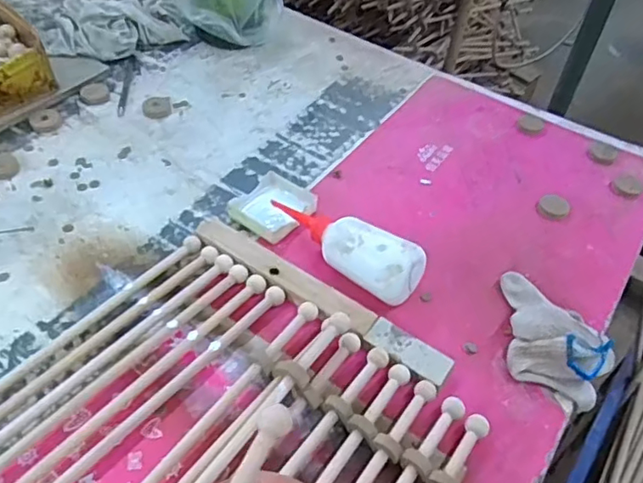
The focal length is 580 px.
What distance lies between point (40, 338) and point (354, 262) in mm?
293

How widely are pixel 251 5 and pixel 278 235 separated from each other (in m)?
0.382

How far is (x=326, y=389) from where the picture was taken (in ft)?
1.686

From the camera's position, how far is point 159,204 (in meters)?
0.656

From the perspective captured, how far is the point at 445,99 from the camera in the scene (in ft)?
2.667

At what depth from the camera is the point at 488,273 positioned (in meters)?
0.608

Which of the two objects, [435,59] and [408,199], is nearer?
[408,199]

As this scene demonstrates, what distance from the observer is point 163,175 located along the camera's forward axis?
27.08 inches

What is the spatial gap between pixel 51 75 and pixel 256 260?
0.394m

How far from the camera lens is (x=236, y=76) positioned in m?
0.823

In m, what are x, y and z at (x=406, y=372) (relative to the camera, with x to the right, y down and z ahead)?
(0.075, 0.115, 0.508)

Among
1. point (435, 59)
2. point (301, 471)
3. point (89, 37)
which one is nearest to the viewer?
point (301, 471)

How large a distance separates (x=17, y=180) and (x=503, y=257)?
54.5cm

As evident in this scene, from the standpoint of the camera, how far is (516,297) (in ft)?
1.865

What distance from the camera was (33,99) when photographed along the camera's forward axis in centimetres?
73.6

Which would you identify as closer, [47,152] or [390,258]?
[390,258]

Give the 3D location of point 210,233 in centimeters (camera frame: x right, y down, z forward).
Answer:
(-11.3, -0.8, 60.4)

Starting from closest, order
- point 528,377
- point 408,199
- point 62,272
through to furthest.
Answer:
1. point 528,377
2. point 62,272
3. point 408,199

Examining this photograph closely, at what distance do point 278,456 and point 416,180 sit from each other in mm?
367

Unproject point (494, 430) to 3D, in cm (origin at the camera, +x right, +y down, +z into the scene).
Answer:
(14.6, 15.9, 48.5)

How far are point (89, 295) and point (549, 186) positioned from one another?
0.525 metres

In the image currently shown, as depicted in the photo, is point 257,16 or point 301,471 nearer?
point 301,471

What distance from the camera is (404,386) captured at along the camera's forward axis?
508 millimetres
